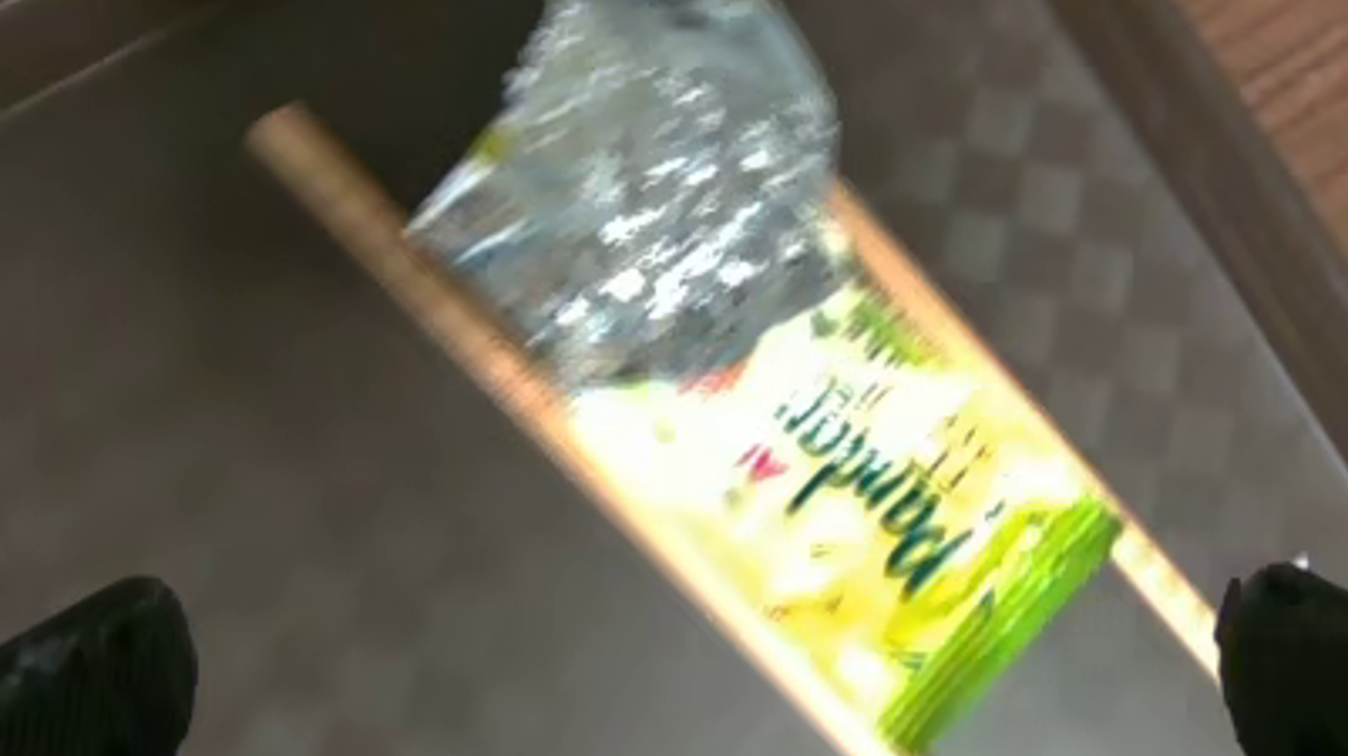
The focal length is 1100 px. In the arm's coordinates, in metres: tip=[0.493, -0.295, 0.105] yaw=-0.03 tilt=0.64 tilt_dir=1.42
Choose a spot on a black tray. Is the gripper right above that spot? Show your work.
Black tray: pixel (25, 374)
Spot straight below the gripper: (651, 533)
Error right in the image ≈ -0.111 m
Error up in the image ≈ 0.026 m
Image right, in the arm's axes = (cos(yaw), sin(yaw)) = (cos(-0.03), sin(-0.03)) = (1.000, -0.030)
Image up, in the arm's axes = (-sin(yaw), cos(yaw)) = (0.030, 1.000)
Move = error right × image right + error up × image up = -0.111 × (1.000, -0.030) + 0.026 × (0.030, 1.000) = (-0.110, 0.029) m
Target = tip + move = (0.493, -0.295) + (-0.110, 0.029) = (0.383, -0.266) m
Length of the move = √((-0.110)² + 0.029²) = 0.114 m
Lined up (within 0.02 m)? 0.114 ≥ 0.02, so no
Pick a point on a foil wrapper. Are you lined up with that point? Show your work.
Foil wrapper: pixel (623, 220)
Spot straight below the gripper: (651, 533)
Error right in the image ≈ -0.006 m
Error up in the image ≈ 0.049 m
Image right, in the arm's axes = (cos(yaw), sin(yaw)) = (cos(-0.03), sin(-0.03)) = (1.000, -0.030)
Image up, in the arm's axes = (-sin(yaw), cos(yaw)) = (0.030, 1.000)
Move = error right × image right + error up × image up = -0.006 × (1.000, -0.030) + 0.049 × (0.030, 1.000) = (-0.005, 0.049) m
Target = tip + move = (0.493, -0.295) + (-0.005, 0.049) = (0.488, -0.246) m
Length of the move = √((-0.005)² + 0.049²) = 0.049 m
Lined up (within 0.02 m)? 0.049 ≥ 0.02, so no
